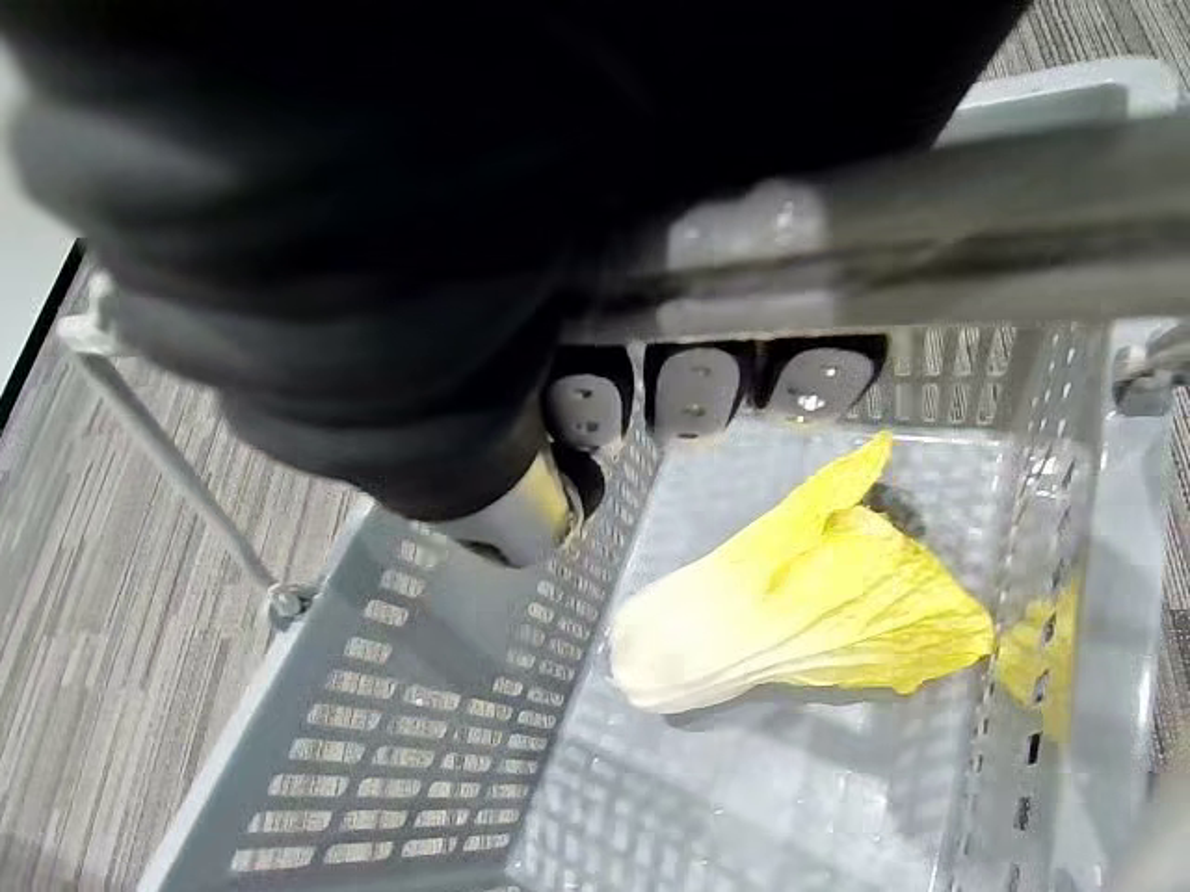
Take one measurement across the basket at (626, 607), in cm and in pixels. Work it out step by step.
Actual span ~ 25.2 cm
Endpoints: (313, 607), (1159, 607)
Span in the image = 1159 - 313 = 846 px
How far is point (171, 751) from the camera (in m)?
0.95
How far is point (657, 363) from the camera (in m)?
0.09
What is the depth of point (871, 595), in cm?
26.4
